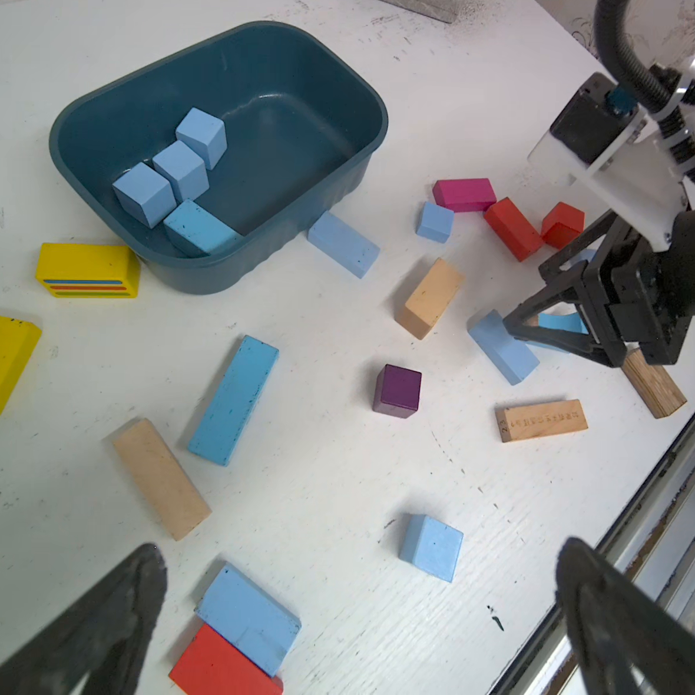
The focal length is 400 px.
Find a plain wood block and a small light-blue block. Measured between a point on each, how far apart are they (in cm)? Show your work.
Plain wood block: at (168, 490), depth: about 25.6 cm
Small light-blue block: at (238, 610), depth: about 24.0 cm
Difference across the image: about 8.0 cm
Depth difference = 25.6 - 24.0 = 1.6 cm
Distance = sqrt(difference across the image^2 + depth difference^2) = sqrt(8.0^2 + 1.6^2) = 8.2 cm
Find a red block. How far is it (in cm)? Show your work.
Pixel: (506, 219)
Opposite edges: (494, 204), (533, 253)
Apparent size = sqrt((533 - 494)^2 + (253 - 204)^2) = 63 px
Physical size: about 6.1 cm
Depth = focal length * physical size / apparent size = 400 * 6.1 / 63 = 38.7 cm
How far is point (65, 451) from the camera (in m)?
0.264
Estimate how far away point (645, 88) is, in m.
0.177
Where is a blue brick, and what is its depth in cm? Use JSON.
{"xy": [333, 237], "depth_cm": 35.2}
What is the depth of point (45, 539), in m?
0.245
